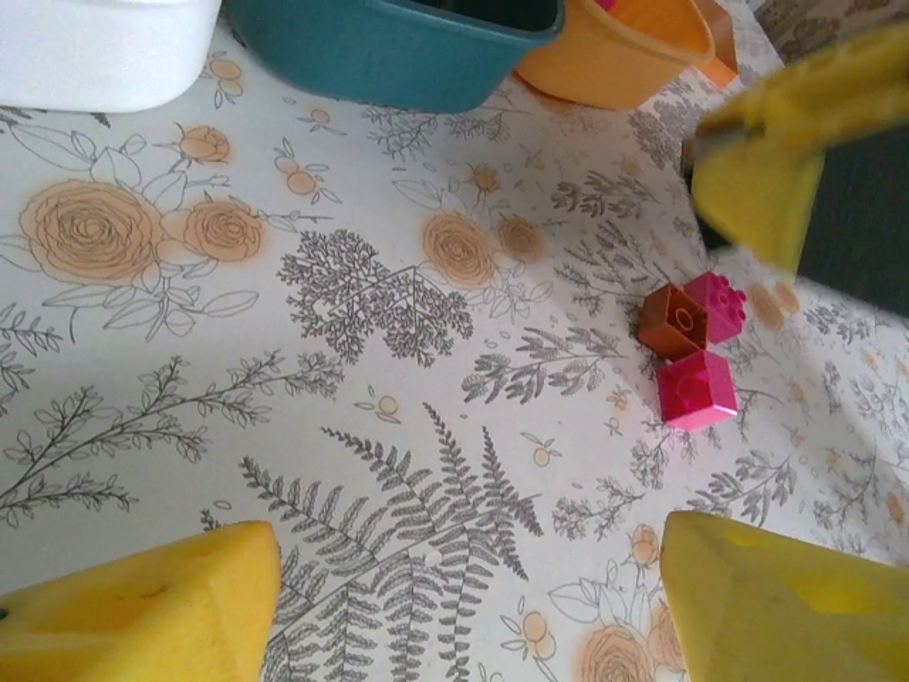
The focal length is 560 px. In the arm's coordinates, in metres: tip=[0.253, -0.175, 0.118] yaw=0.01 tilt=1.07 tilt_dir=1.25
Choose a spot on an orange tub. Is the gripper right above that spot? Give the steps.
Orange tub: pixel (614, 57)
Going straight down, the gripper lands at: (301, 597)
Gap right in the image ≈ 0.129 m
Gap up in the image ≈ 0.292 m
Image right, in the arm's axes = (cos(yaw), sin(yaw)) = (cos(0.01), sin(0.01)) = (1.000, 0.010)
Image up, in the arm's axes = (-sin(yaw), cos(yaw)) = (-0.010, 1.000)
Move = gap right * image right + gap up * image up = 0.129 * (1.000, 0.010) + 0.292 * (-0.010, 1.000) = (0.126, 0.293) m
Target = tip + move = (0.253, -0.175) + (0.126, 0.293) = (0.379, 0.118) m
Distance to move = sqrt(0.126^2 + 0.293^2) = 0.319 m
Lined up (within 0.02 m)? 0.319 >= 0.02, so no
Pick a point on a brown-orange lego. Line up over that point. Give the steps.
Brown-orange lego: pixel (673, 320)
Going straight down, the gripper lands at: (301, 597)
Gap right in the image ≈ 0.175 m
Gap up in the image ≈ 0.141 m
Image right, in the arm's axes = (cos(yaw), sin(yaw)) = (cos(0.01), sin(0.01)) = (1.000, 0.010)
Image up, in the arm's axes = (-sin(yaw), cos(yaw)) = (-0.010, 1.000)
Move = gap right * image right + gap up * image up = 0.175 * (1.000, 0.010) + 0.141 * (-0.010, 1.000) = (0.174, 0.143) m
Target = tip + move = (0.253, -0.175) + (0.174, 0.143) = (0.427, -0.032) m
Distance to move = sqrt(0.174^2 + 0.143^2) = 0.225 m
Lined up before the move (within 0.02 m)? 0.225 >= 0.02, so no
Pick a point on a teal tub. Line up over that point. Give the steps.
Teal tub: pixel (433, 56)
Going straight down, the gripper lands at: (301, 597)
Gap right in the image ≈ 0.014 m
Gap up in the image ≈ 0.214 m
Image right, in the arm's axes = (cos(yaw), sin(yaw)) = (cos(0.01), sin(0.01)) = (1.000, 0.010)
Image up, in the arm's axes = (-sin(yaw), cos(yaw)) = (-0.010, 1.000)
Move = gap right * image right + gap up * image up = 0.014 * (1.000, 0.010) + 0.214 * (-0.010, 1.000) = (0.012, 0.214) m
Target = tip + move = (0.253, -0.175) + (0.012, 0.214) = (0.265, 0.039) m
Distance to move = sqrt(0.012^2 + 0.214^2) = 0.214 m
Lined up before the move (within 0.02 m)? 0.214 >= 0.02, so no
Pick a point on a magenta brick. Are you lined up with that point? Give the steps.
Magenta brick: pixel (696, 384)
Going straight down, the gripper lands at: (301, 597)
Gap right in the image ≈ 0.181 m
Gap up in the image ≈ 0.105 m
Image right, in the arm's axes = (cos(yaw), sin(yaw)) = (cos(0.01), sin(0.01)) = (1.000, 0.010)
Image up, in the arm's axes = (-sin(yaw), cos(yaw)) = (-0.010, 1.000)
Move = gap right * image right + gap up * image up = 0.181 * (1.000, 0.010) + 0.105 * (-0.010, 1.000) = (0.180, 0.107) m
Target = tip + move = (0.253, -0.175) + (0.180, 0.107) = (0.433, -0.068) m
Distance to move = sqrt(0.180^2 + 0.107^2) = 0.209 m
Lined up (within 0.02 m)? 0.209 >= 0.02, so no
